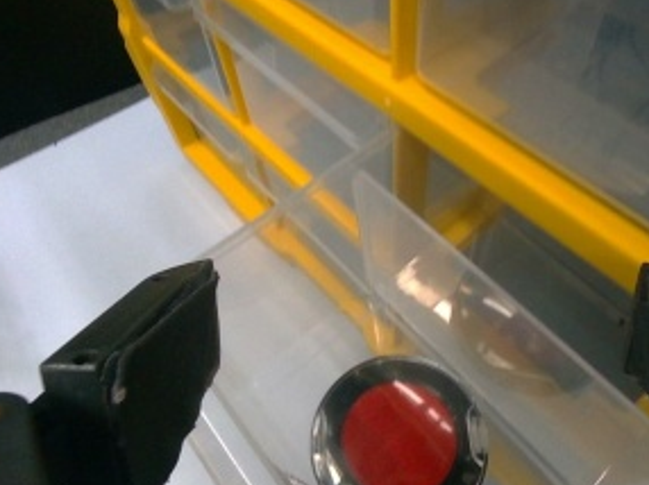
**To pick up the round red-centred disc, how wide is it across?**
roughly 3.9 centimeters

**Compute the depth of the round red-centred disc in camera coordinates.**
roughly 16.6 centimeters

